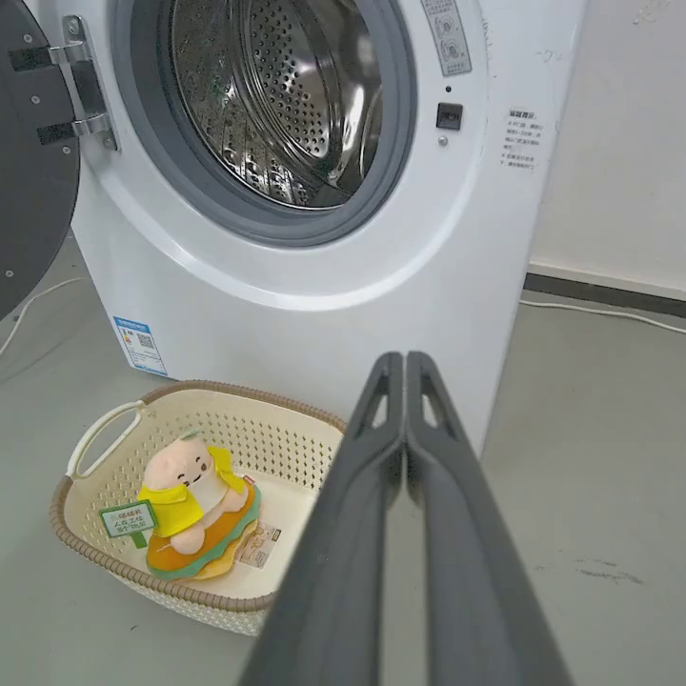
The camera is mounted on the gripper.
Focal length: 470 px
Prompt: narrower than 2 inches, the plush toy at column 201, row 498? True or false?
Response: False.

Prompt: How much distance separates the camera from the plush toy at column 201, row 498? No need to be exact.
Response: 20 inches.

